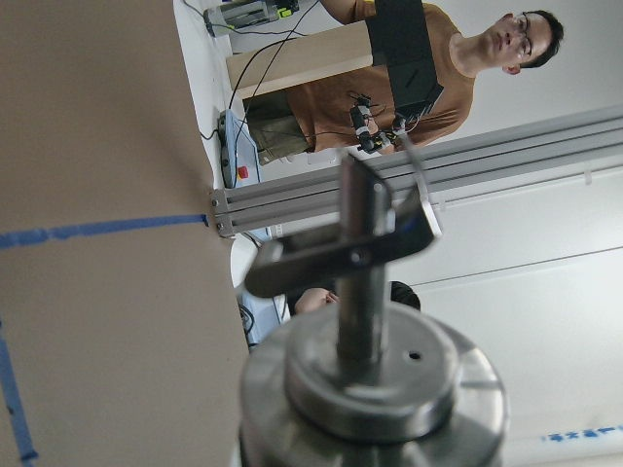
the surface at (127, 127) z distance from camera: 454 millimetres
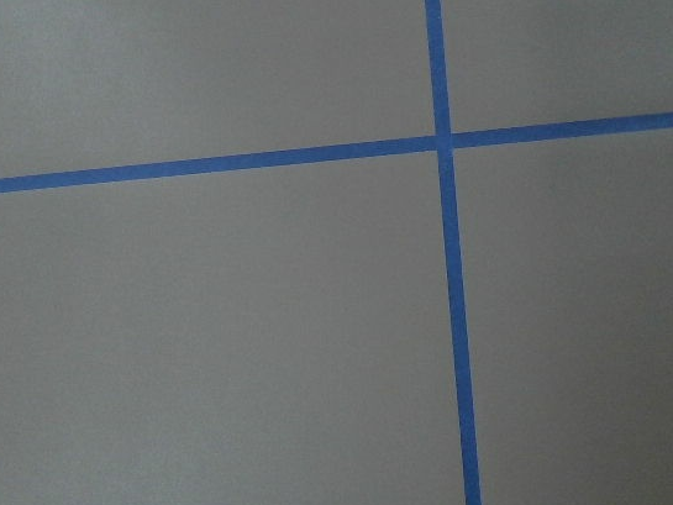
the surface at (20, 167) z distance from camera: 399 millimetres
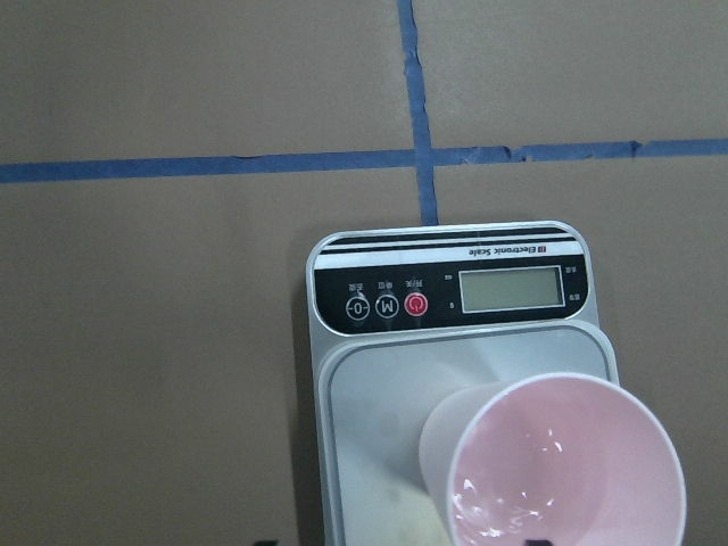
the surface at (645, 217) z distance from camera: 306 millimetres
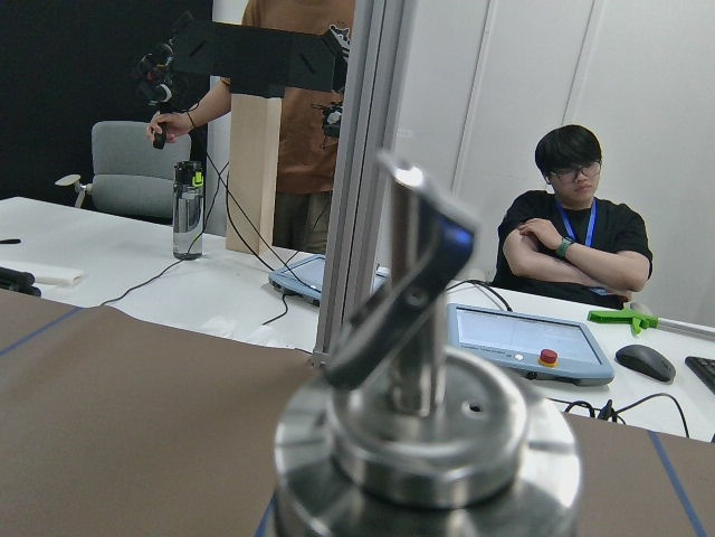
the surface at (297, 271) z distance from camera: 1200 millimetres
